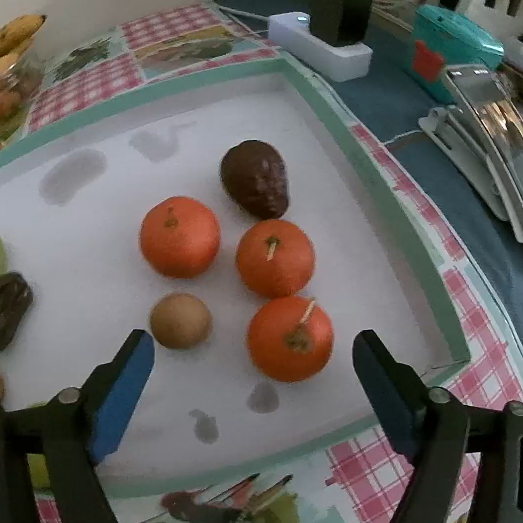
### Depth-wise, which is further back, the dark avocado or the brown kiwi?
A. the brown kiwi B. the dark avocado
B

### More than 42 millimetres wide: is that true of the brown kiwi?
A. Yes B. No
B

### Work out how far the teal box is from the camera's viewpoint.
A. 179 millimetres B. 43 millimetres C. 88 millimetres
A

